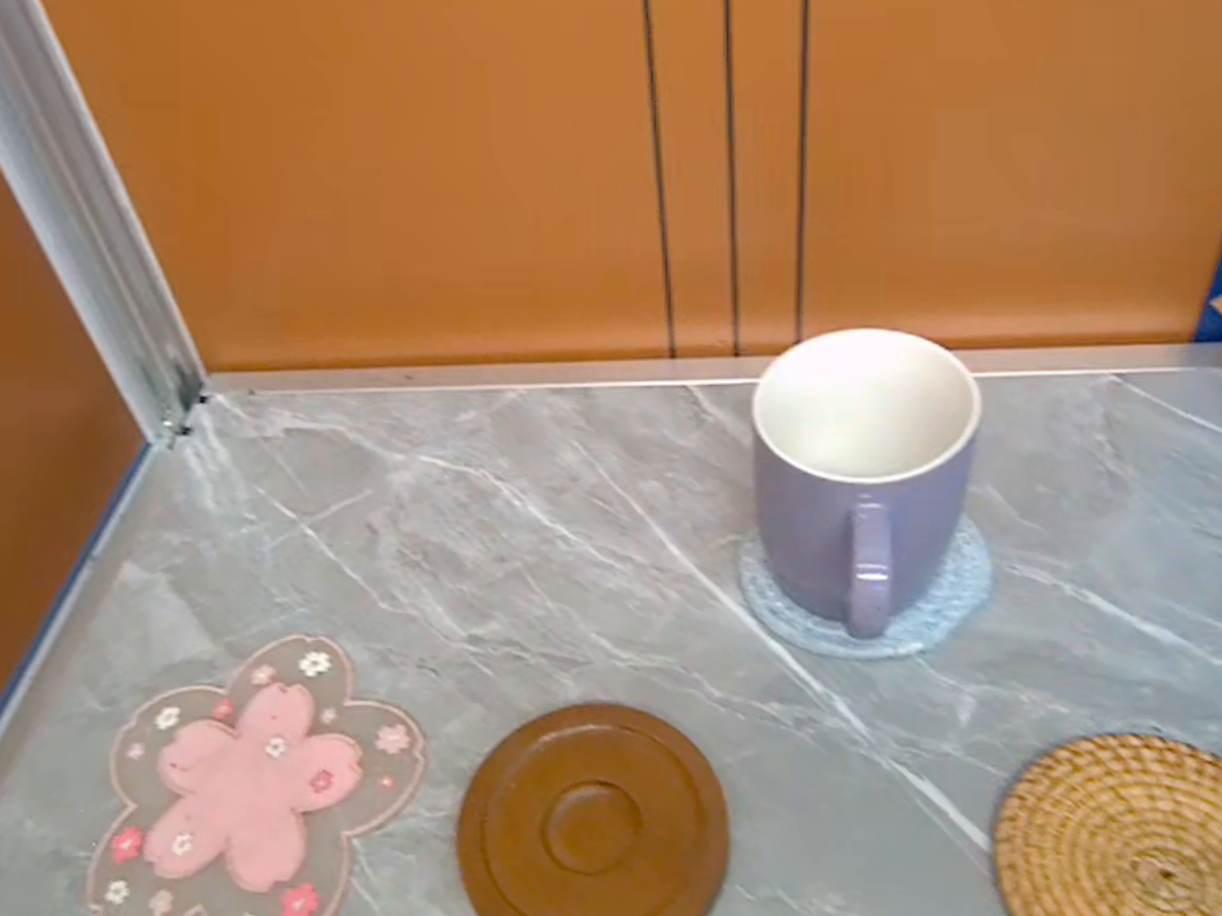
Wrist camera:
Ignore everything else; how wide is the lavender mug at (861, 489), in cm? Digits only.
8.2
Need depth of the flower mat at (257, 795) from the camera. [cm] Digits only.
47.4
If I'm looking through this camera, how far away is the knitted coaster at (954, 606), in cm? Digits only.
46.2
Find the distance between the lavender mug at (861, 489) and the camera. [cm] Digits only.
39.8
